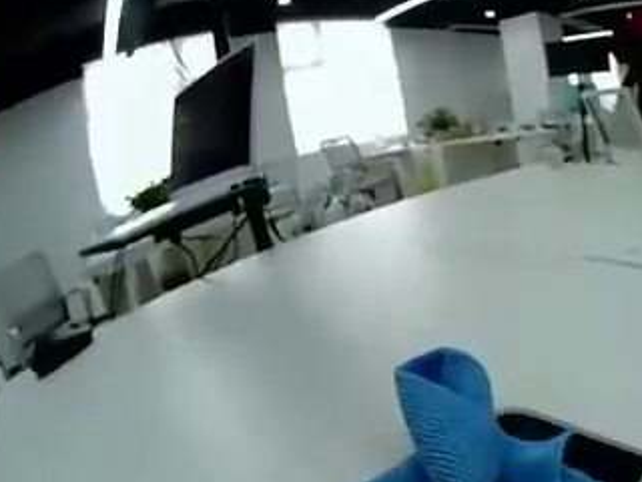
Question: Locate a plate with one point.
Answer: I don't see a plate.

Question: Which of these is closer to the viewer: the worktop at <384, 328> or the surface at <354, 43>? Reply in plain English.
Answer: That would be the worktop at <384, 328>.

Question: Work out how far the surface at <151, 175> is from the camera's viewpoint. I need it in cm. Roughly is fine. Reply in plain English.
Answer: It's roughly 422 centimeters from the lens.

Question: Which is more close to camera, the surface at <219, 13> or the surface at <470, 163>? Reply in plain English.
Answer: Closer: the surface at <219, 13>

